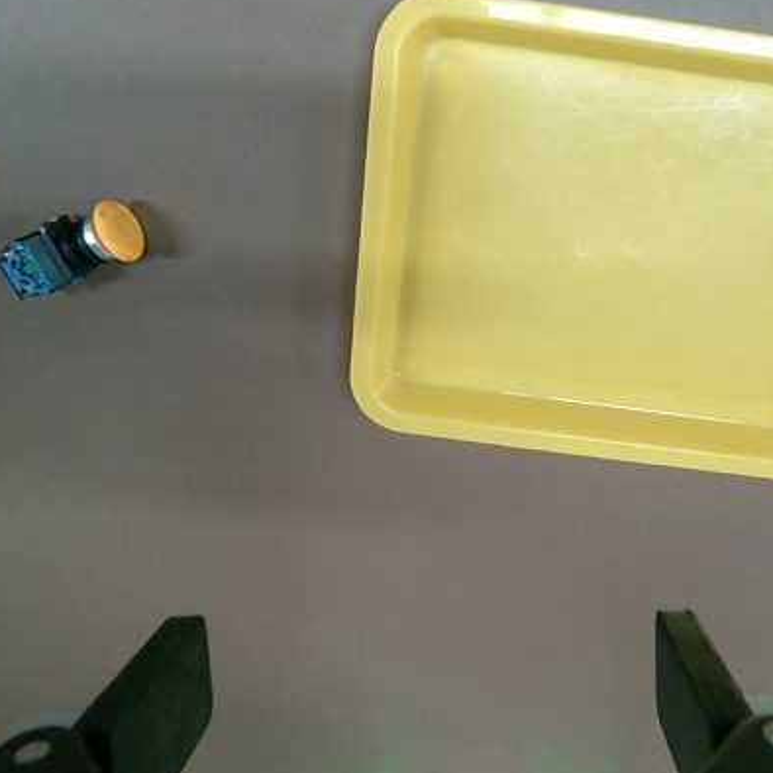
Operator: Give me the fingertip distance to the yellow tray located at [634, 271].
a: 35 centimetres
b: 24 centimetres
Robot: a
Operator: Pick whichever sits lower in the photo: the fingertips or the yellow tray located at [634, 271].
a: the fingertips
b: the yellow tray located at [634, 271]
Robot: a
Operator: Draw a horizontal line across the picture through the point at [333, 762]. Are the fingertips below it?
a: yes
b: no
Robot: b
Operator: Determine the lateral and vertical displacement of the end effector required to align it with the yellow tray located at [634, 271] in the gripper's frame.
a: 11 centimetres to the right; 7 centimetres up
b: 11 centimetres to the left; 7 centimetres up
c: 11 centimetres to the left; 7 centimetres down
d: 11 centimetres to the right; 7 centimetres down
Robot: a
